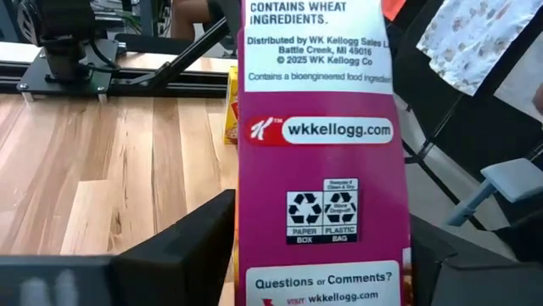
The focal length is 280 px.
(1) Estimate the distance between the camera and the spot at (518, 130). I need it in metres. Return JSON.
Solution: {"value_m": 1.72}
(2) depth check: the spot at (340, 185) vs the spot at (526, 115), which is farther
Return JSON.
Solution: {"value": "spot at (526, 115)"}
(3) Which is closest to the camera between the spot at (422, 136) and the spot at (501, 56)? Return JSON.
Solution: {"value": "spot at (501, 56)"}
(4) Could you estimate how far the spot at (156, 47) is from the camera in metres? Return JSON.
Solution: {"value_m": 1.20}
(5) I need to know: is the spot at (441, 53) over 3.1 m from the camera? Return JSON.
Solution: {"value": false}
